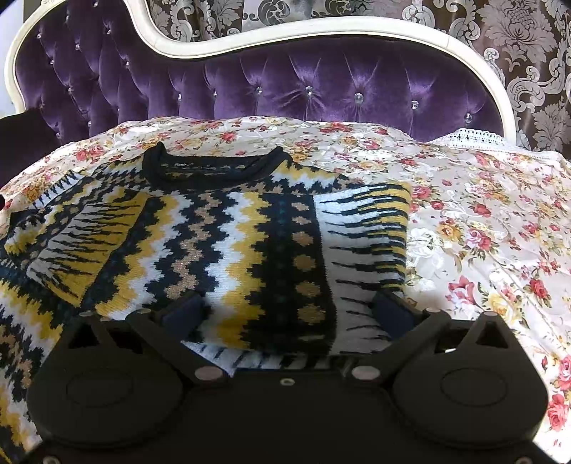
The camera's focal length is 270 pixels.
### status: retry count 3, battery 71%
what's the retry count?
3

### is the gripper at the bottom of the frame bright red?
No, the gripper is black.

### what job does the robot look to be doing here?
It looks like it's folding or handling clothes on a bed.

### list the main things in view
patterned knit clothing, floral bedspread, tufted headboard, patterned wall covering, black gripper

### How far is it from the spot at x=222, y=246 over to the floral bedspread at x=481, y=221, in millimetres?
226mm

